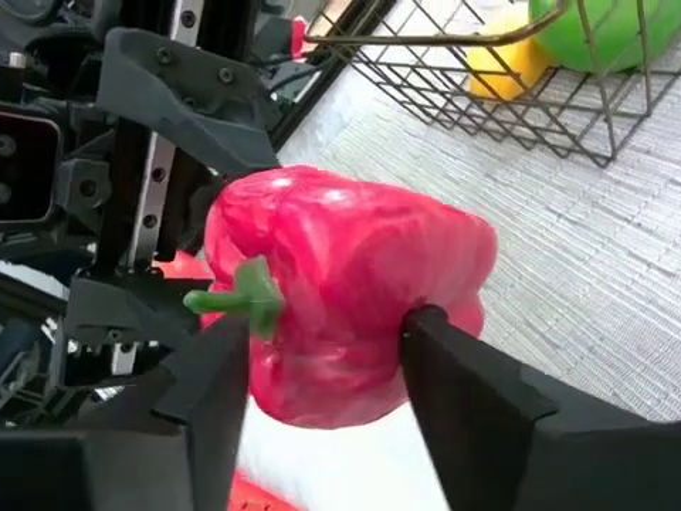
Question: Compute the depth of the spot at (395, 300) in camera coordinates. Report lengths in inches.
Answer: Close to 4.1 in.

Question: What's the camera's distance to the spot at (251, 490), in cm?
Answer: Estimated at 31.1 cm.

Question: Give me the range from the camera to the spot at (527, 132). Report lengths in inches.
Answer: Close to 12.7 in.

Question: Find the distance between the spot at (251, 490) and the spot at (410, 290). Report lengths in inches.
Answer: Best guess: 10.5 in.

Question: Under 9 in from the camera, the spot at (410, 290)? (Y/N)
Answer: Y

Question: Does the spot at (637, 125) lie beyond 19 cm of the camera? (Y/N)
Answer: Y

